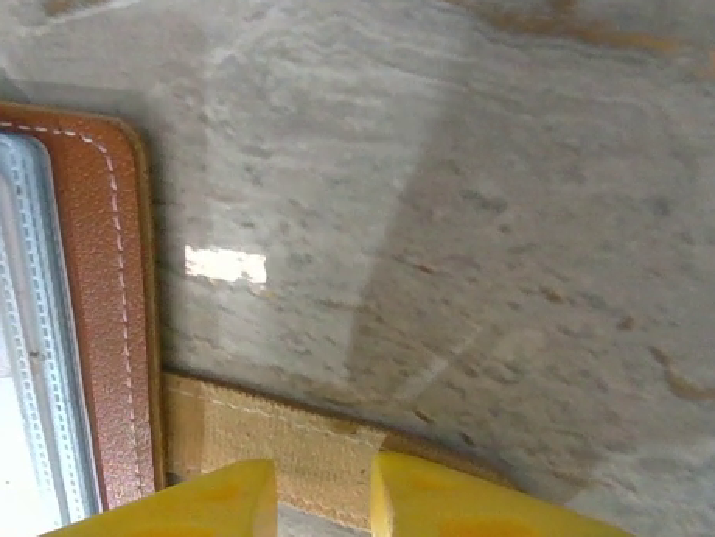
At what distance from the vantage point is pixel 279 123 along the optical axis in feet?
0.249

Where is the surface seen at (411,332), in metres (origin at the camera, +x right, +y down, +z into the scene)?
(0.007, 0.009, 0.085)

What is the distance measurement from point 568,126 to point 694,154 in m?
0.013

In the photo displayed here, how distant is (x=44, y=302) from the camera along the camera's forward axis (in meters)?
0.091

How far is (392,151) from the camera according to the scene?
0.074 m

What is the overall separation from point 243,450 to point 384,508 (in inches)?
1.18

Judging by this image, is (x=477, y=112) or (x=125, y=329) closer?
(x=477, y=112)

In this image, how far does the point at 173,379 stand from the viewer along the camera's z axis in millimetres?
98

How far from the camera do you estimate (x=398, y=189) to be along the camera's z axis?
7.6 cm

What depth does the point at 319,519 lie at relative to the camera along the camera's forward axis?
0.105 meters

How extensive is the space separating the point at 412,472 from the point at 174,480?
4.8cm

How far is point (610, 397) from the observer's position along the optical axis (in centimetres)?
8.2

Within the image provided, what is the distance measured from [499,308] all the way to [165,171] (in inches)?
1.92

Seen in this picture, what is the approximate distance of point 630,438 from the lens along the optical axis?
0.084 metres

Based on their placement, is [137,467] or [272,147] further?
[137,467]

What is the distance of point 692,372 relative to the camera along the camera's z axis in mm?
78

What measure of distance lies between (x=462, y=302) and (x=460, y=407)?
1.7cm

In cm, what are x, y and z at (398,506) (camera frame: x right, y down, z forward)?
(0.5, 2.9, 7.4)

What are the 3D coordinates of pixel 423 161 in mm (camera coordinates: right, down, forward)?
(8, -13, 74)

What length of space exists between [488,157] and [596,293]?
0.022 meters
